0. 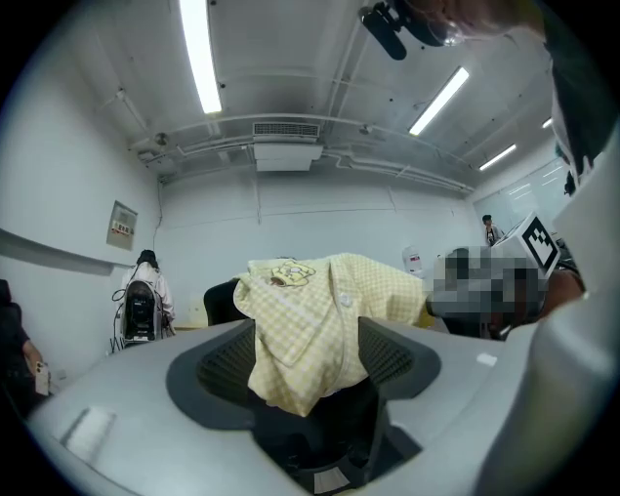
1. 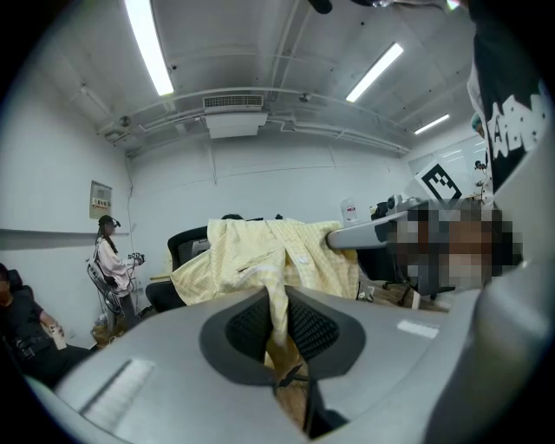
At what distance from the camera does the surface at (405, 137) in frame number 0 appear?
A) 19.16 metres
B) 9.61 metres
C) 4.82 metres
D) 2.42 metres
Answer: D) 2.42 metres
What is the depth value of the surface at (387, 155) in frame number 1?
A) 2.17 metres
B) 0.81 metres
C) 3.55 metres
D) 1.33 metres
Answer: C) 3.55 metres
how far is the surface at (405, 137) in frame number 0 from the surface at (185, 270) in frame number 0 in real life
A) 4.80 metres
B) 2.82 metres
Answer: A) 4.80 metres
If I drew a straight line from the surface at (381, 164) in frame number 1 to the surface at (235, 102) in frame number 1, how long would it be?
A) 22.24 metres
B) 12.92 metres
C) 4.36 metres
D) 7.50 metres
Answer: C) 4.36 metres
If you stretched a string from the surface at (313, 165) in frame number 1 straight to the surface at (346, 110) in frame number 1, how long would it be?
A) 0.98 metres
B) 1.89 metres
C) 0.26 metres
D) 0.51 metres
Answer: B) 1.89 metres
